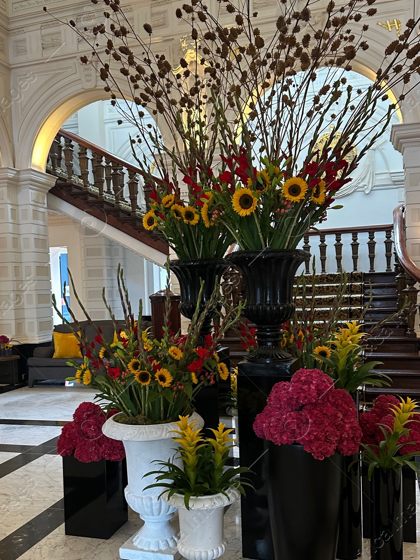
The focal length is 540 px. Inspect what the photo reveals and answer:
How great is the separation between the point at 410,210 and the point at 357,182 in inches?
179

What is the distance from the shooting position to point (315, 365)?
6.57 feet

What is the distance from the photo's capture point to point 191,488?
1.71 m

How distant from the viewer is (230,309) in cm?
213

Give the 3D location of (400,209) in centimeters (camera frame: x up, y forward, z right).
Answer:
(79, 628, 215)

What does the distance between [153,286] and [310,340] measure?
29.0ft

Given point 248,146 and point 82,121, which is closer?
point 248,146

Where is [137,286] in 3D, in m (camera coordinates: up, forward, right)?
(-0.14, 10.53, -1.42)

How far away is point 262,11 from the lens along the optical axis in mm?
6574

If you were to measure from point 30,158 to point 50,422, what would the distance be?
4014mm

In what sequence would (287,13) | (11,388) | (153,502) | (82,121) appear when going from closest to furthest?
(287,13)
(153,502)
(11,388)
(82,121)

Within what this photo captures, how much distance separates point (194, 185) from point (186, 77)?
358mm

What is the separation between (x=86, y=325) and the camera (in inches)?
303

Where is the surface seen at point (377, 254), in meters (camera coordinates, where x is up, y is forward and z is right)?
(0.45, 9.92, 3.00)

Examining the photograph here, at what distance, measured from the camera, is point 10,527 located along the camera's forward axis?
242 cm

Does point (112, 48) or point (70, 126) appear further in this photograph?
point (70, 126)

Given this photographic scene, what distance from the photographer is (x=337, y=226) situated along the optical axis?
10552mm

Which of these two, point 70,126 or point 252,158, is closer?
point 252,158

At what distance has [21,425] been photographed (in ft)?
15.3

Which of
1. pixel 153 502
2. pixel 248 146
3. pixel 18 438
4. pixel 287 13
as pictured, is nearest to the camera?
pixel 287 13

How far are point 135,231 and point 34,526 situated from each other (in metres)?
5.86

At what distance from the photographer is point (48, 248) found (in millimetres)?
7775

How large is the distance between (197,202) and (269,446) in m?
0.89
